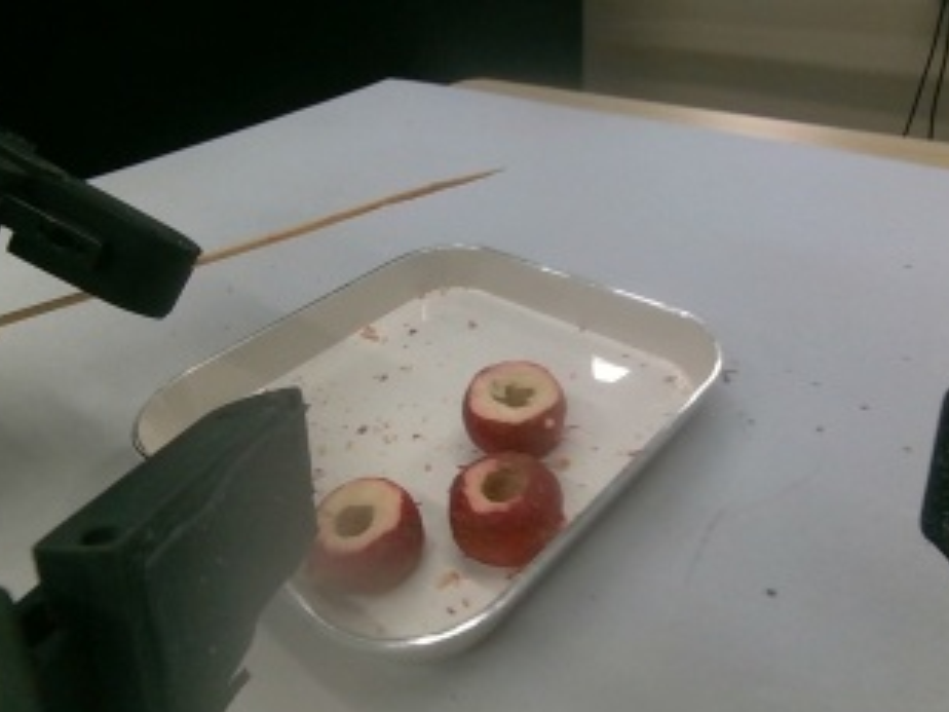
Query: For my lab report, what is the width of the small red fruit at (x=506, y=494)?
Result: ~2.8 cm
